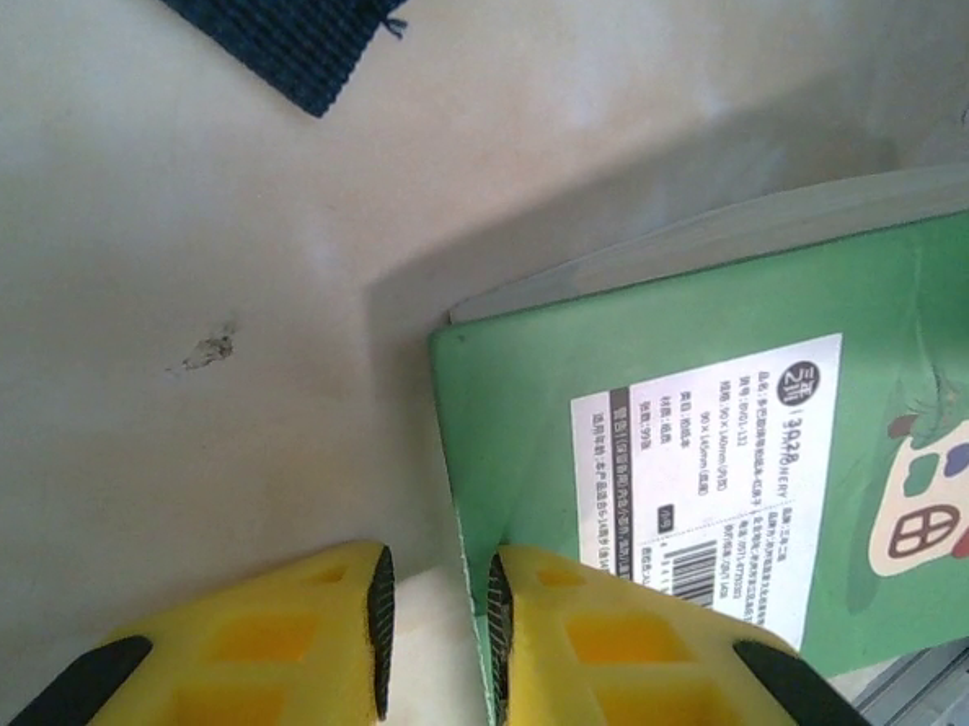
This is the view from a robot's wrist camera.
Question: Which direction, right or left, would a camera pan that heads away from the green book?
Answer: Left

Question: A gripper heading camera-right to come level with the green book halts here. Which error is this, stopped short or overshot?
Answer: Stopped short

